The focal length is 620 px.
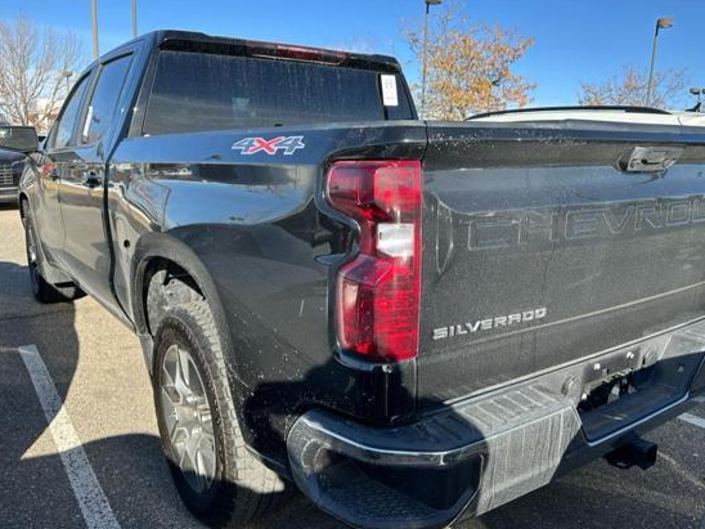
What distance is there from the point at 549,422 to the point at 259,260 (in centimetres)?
104

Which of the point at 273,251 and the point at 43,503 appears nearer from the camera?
the point at 273,251

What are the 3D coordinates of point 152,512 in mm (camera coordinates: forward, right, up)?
(2689, -868, -1079)

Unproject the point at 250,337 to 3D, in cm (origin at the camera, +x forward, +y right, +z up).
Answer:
(209, -34, -25)

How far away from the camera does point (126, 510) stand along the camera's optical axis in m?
2.70

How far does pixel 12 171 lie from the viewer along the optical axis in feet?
41.0

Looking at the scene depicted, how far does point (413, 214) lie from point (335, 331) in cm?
40

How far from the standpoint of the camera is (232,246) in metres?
2.14

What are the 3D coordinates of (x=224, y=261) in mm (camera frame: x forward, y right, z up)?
(2182, -447, 8)

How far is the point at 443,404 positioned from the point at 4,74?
129 ft

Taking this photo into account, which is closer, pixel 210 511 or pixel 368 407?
pixel 368 407

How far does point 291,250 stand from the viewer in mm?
1871

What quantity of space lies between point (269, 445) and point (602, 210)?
140 centimetres

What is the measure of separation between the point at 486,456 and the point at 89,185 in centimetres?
283

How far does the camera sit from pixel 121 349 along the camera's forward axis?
4.84 m

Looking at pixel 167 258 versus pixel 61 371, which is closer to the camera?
pixel 167 258

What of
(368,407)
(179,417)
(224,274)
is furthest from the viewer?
(179,417)

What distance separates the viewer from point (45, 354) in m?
4.63

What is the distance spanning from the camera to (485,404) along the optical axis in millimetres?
1915

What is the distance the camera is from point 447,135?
1.71 m

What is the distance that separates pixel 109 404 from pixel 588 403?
278 centimetres

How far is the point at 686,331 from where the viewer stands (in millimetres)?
2629

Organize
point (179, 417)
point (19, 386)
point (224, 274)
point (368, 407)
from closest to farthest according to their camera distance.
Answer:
point (368, 407), point (224, 274), point (179, 417), point (19, 386)
